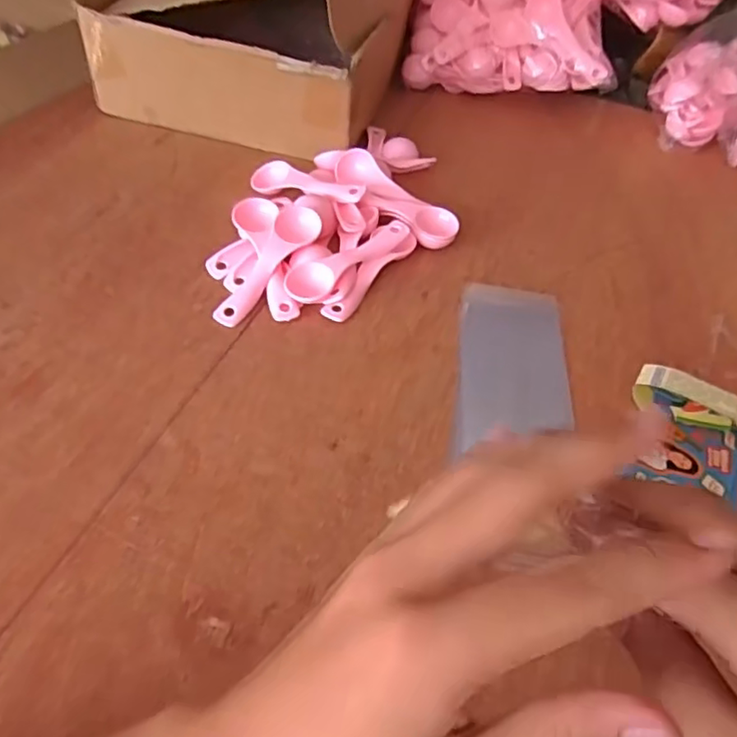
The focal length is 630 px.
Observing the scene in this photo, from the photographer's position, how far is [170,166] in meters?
0.575

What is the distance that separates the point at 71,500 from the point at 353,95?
40.3 centimetres

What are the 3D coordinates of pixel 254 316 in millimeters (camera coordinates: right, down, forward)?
(-82, -38, 456)

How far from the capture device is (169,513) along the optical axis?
348 millimetres

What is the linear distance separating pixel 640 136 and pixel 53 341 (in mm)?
617

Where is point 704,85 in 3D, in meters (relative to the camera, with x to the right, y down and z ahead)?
(0.348, -0.293, 0.654)

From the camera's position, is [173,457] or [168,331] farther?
[168,331]

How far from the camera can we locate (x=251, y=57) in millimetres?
547

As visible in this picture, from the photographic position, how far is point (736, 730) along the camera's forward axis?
0.570ft

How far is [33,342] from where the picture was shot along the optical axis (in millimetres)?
424

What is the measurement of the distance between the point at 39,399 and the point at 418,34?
563 millimetres

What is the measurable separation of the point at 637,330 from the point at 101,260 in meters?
0.415

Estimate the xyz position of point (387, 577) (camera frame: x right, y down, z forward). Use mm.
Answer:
(5, 54, 162)

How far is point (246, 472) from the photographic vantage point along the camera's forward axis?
37.0 cm

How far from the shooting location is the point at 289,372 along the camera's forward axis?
42.3cm

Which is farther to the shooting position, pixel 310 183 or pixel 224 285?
pixel 310 183

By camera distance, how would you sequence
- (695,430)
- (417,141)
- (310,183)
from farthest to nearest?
(417,141) → (310,183) → (695,430)

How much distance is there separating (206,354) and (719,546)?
0.340m

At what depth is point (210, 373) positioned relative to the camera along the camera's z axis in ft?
1.362

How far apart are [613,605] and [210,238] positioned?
443 millimetres

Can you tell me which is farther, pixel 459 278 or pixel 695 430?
pixel 459 278

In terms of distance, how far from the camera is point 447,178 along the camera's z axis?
593mm

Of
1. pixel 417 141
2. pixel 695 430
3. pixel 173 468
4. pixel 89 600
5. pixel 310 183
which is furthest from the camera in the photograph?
pixel 417 141
